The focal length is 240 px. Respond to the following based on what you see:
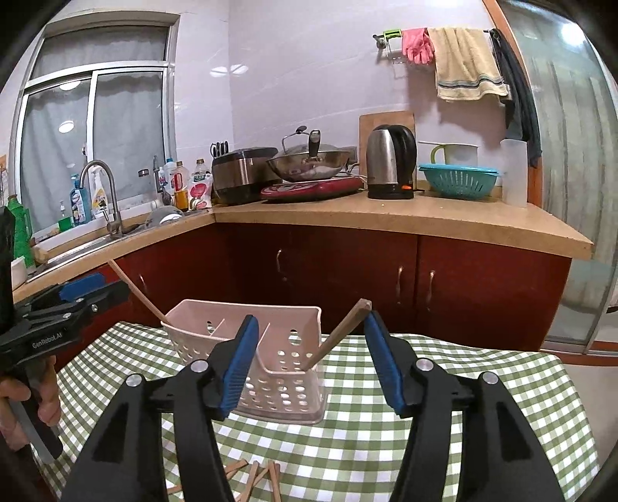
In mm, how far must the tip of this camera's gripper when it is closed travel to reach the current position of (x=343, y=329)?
26

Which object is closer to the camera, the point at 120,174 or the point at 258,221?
the point at 258,221

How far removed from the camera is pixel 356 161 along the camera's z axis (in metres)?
1.01

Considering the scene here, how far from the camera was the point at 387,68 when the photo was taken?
2.492ft

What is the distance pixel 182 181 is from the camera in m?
1.05

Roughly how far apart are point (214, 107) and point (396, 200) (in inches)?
55.70

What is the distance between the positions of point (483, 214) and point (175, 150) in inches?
60.07

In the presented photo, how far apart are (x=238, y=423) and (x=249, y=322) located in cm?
23.6

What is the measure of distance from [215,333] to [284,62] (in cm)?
145.1

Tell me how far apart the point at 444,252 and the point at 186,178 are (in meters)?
1.19

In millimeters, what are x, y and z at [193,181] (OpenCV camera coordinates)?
(-599, -404, 1052)

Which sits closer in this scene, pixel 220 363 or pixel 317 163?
pixel 220 363

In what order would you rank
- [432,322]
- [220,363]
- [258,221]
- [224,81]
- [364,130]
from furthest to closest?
[224,81]
[364,130]
[258,221]
[432,322]
[220,363]

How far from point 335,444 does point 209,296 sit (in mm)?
785

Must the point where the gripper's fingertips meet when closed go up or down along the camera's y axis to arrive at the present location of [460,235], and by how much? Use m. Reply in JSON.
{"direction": "up", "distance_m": 0.084}

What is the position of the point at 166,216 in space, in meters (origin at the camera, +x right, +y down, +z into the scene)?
(-0.595, -0.183, 0.834)

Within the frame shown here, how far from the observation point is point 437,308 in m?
0.48

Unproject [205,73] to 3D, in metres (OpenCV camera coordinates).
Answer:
(-0.729, -1.292, 1.123)

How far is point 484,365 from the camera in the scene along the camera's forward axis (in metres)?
0.27

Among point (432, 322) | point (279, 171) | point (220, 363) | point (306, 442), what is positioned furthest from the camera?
point (279, 171)

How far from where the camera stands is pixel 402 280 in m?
0.51

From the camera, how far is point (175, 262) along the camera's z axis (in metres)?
0.74

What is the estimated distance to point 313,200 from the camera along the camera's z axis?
74.4 centimetres

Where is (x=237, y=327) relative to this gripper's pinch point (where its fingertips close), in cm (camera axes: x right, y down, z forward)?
(-9.3, 4.7, 14.9)

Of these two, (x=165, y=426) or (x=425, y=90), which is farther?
(x=425, y=90)

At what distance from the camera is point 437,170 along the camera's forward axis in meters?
0.61

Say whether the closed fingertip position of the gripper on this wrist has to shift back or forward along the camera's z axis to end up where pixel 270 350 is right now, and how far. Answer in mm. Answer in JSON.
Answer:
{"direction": "forward", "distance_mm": 142}
